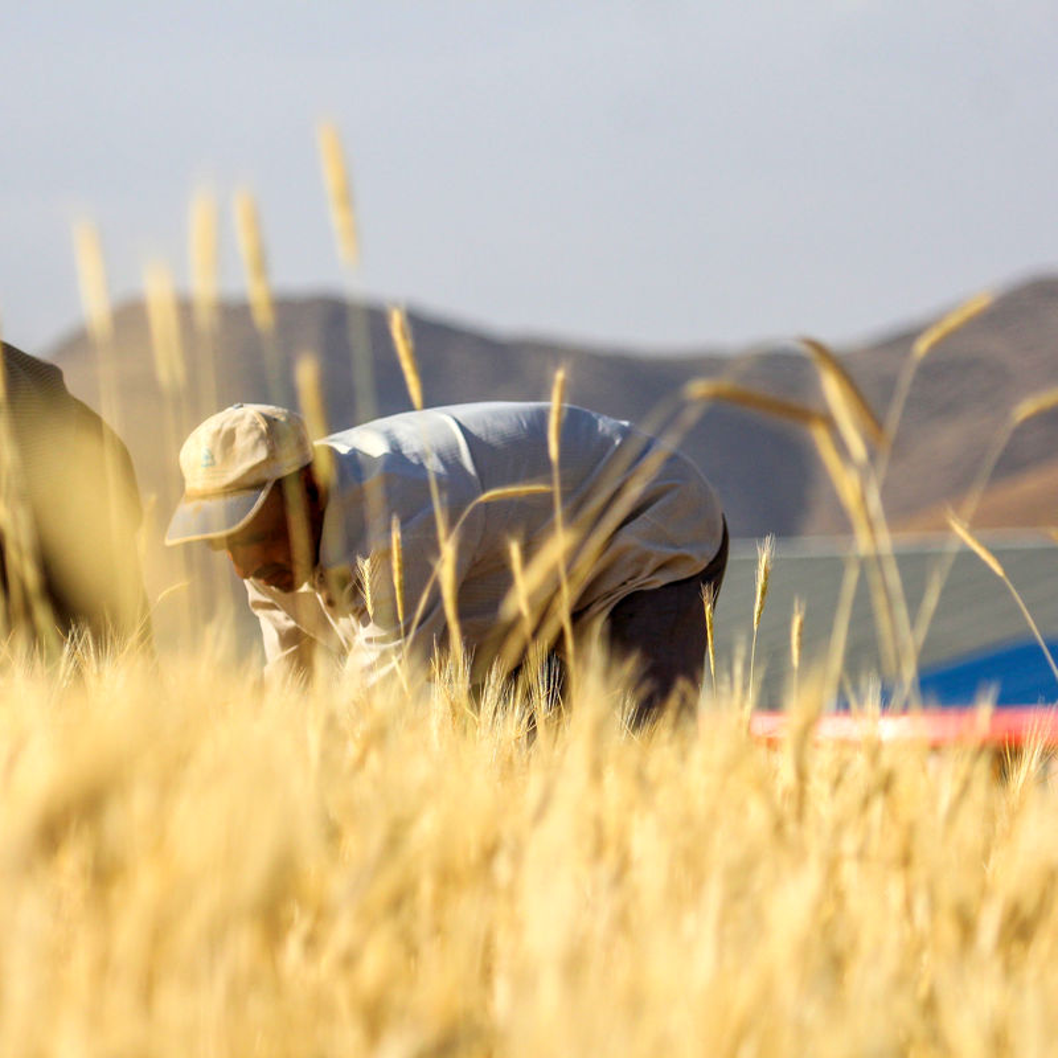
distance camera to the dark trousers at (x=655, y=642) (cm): 379
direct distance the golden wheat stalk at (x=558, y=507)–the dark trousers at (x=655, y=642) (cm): 124
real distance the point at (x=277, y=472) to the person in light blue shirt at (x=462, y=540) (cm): 34
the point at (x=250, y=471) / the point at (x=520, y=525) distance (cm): 54
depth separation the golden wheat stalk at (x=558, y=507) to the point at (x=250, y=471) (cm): 68
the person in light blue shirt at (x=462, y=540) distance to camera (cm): 347
